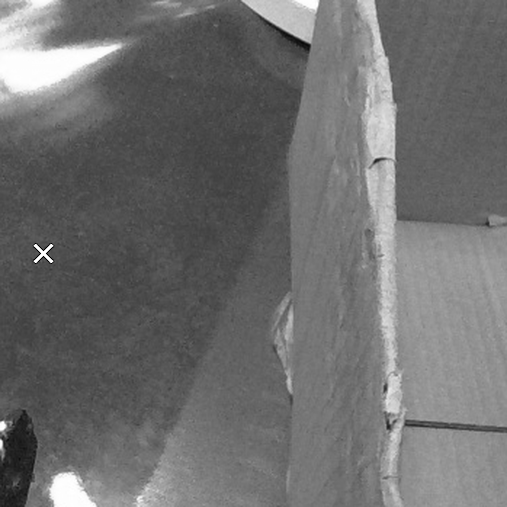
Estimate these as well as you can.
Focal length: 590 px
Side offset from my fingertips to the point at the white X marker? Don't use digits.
Left by one hundred twenty-nine millimetres.
